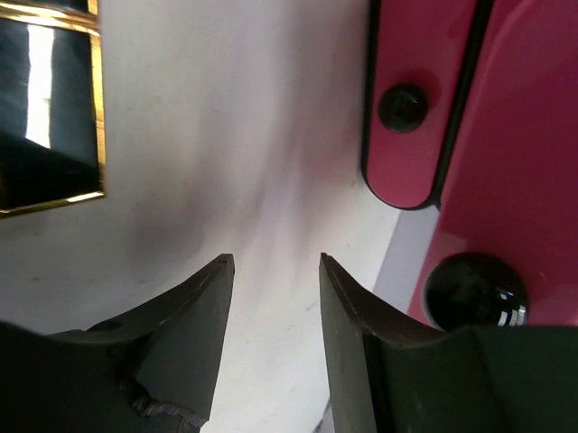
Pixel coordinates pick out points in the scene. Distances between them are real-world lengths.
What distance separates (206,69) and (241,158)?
4.4 centimetres

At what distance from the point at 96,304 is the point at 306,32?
0.485 ft

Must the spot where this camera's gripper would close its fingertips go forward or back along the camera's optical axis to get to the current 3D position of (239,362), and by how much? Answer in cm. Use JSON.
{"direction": "forward", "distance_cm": 8.2}

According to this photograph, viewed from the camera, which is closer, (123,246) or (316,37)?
(123,246)

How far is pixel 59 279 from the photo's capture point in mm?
105

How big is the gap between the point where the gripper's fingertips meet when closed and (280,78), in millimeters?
84

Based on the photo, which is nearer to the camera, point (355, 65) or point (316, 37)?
point (316, 37)

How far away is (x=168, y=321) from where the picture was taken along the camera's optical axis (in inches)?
3.04

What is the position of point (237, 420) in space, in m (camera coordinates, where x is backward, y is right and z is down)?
(-0.263, -0.039, 0.149)

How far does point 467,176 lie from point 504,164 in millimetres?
12

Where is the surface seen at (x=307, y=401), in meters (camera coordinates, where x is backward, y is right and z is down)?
(-0.438, 0.023, 0.225)

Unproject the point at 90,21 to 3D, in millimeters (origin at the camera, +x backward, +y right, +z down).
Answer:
(-68, -39, -39)

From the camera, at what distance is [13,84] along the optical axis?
0.062m

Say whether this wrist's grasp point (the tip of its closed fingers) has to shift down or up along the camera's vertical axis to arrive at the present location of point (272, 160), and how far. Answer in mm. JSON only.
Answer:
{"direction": "up", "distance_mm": 48}

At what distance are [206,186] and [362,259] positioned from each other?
30.1 centimetres

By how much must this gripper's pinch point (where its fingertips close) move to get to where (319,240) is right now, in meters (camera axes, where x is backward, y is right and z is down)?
(-0.128, 0.030, -0.002)

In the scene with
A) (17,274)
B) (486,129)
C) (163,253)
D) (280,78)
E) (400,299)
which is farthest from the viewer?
(400,299)

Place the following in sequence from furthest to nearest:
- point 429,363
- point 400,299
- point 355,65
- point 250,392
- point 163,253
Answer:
1. point 400,299
2. point 250,392
3. point 355,65
4. point 163,253
5. point 429,363

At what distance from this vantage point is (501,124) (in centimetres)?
11.3

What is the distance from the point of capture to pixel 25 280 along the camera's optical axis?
0.316ft

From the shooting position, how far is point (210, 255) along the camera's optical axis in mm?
165

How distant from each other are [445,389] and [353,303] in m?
0.052

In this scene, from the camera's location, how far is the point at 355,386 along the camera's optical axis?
0.071 metres

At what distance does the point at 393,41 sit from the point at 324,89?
53 millimetres

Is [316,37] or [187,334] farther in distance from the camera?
[316,37]

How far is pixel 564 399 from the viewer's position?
0.030m

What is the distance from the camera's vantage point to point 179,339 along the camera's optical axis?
79mm
